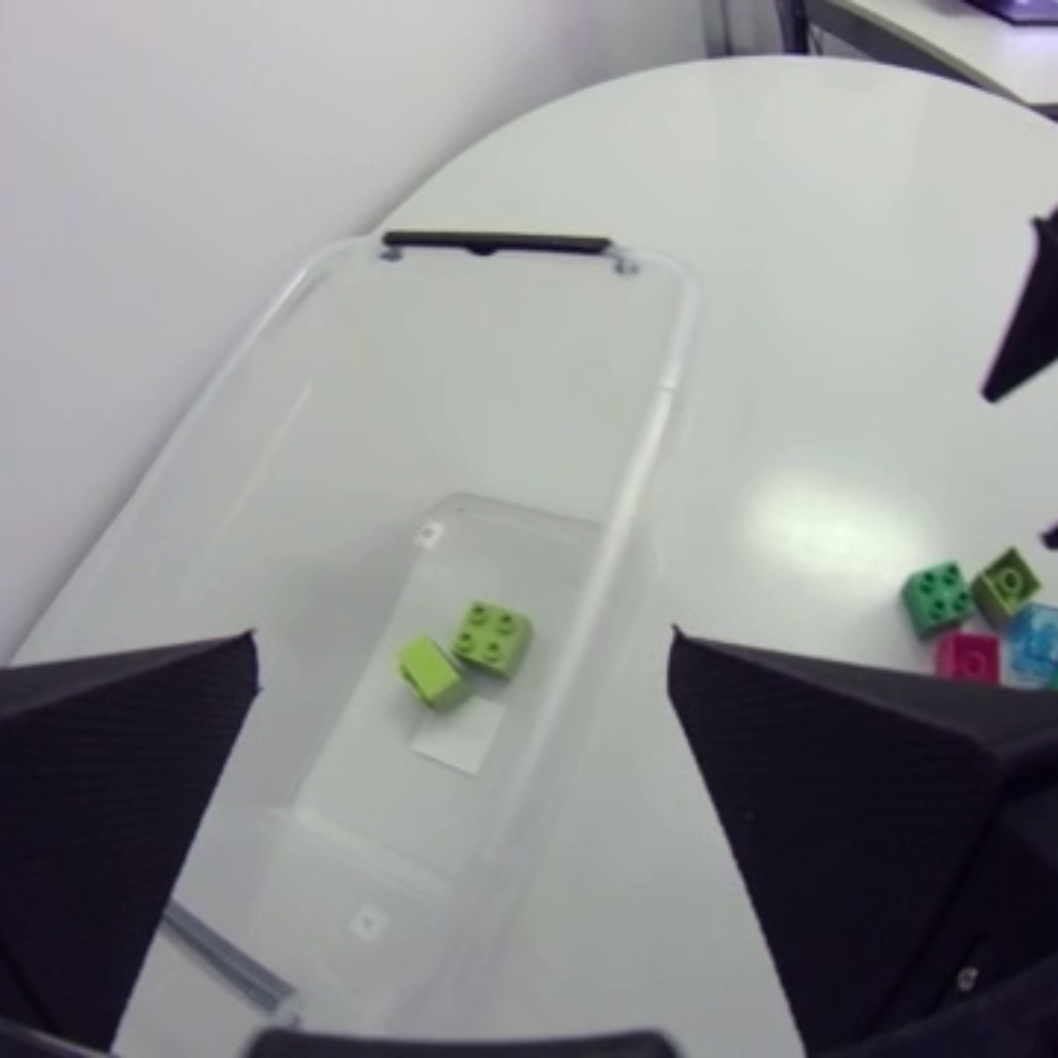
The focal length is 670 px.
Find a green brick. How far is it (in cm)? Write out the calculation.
Pixel: (424, 665)
Edges: (406, 645), (455, 704)
Span in the image = √((455 − 406)² + (704 − 645)²) = 77 px
Real span ≈ 3.9 cm
Depth = focal length × real span / span in the image = 670 × 3.9 / 77 = 33.9 cm
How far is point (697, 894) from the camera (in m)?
0.252
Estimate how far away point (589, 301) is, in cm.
26.4
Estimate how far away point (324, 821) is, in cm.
32.3
